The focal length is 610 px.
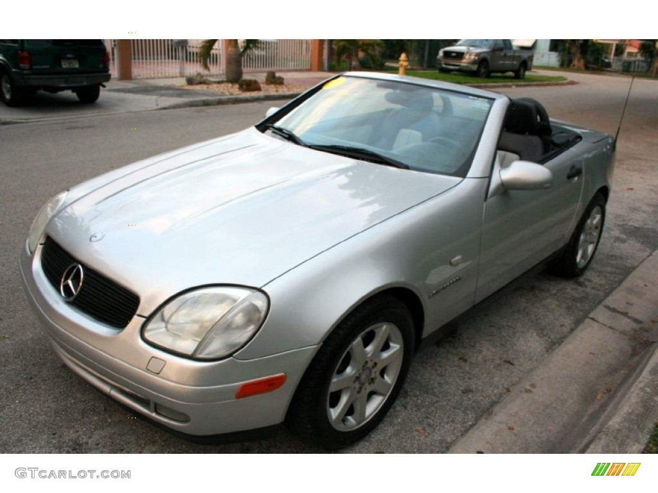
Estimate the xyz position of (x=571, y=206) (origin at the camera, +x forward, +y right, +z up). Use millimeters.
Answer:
(4078, 1631, 270)

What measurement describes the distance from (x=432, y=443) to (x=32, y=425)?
69.6 inches

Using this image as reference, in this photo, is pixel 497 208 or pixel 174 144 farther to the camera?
pixel 174 144

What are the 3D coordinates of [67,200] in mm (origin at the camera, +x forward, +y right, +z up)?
(3076, -1328, 233)

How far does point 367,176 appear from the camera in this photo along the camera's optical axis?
3080mm

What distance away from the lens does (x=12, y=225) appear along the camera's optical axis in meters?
4.97

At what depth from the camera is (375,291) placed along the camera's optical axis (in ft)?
8.00

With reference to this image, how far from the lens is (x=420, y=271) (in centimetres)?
270

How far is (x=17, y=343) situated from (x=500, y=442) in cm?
254

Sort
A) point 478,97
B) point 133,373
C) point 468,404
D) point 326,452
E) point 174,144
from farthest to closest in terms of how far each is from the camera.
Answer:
point 174,144 → point 478,97 → point 468,404 → point 326,452 → point 133,373

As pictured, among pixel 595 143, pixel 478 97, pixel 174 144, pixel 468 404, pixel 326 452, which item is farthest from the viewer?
pixel 174 144

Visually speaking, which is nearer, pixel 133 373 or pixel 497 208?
pixel 133 373

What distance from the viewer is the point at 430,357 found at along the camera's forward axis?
3.48 metres

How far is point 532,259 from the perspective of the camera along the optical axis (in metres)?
3.76

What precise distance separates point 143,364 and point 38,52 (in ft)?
33.9

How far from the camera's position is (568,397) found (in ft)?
10.6

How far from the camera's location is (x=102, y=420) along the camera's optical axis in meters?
2.71

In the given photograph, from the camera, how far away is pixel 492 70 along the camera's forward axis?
24.2 meters

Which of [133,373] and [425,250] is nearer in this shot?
[133,373]

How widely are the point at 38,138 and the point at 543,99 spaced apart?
48.0ft

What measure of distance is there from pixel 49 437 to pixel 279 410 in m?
1.06

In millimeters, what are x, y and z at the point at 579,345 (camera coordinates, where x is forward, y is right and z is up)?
(3775, 1558, -618)

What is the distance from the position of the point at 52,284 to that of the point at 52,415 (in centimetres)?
60
